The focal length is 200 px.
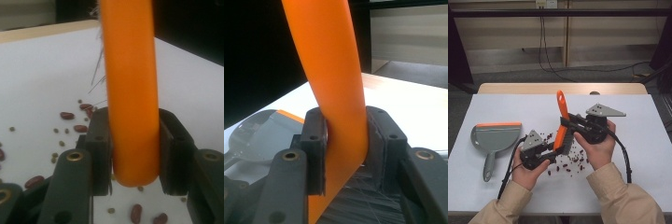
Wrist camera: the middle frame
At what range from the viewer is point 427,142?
1.035 ft

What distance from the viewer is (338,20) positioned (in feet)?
0.253

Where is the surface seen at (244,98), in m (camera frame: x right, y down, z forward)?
(-0.409, -0.060, 0.882)

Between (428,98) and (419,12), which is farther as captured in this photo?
(419,12)

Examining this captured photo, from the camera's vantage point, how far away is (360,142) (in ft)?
0.303

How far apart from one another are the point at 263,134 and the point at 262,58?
60.7 centimetres

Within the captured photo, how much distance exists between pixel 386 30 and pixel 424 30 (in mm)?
272

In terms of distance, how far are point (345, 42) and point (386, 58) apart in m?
1.621

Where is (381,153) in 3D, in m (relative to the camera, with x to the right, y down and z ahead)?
(0.017, 0.016, 0.079)

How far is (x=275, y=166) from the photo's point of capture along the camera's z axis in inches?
2.45

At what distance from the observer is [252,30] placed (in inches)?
33.34

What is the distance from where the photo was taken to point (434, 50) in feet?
4.418

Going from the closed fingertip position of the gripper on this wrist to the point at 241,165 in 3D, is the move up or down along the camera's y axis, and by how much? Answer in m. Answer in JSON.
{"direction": "down", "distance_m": 0.087}

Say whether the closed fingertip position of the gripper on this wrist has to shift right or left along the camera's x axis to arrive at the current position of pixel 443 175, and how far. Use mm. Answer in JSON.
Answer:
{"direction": "right", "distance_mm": 28}

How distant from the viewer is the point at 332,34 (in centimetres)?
7.7

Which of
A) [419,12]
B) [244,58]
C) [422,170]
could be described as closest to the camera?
[422,170]

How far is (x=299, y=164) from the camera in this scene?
0.063 metres

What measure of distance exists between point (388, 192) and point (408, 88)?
43.9cm

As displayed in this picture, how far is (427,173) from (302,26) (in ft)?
0.217

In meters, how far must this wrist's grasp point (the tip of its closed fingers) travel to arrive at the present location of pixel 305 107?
0.362

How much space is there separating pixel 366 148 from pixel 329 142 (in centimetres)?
1.7

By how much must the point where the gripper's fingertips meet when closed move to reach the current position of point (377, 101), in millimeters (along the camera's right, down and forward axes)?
(84, -29, 321)

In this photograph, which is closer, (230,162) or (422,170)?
(422,170)

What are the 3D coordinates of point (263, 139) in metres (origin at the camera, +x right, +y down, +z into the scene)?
(-0.142, 0.054, 0.392)

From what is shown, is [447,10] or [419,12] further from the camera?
[419,12]

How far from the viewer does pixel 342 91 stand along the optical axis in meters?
0.084

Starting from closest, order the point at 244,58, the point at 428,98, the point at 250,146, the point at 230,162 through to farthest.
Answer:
1. the point at 230,162
2. the point at 250,146
3. the point at 428,98
4. the point at 244,58
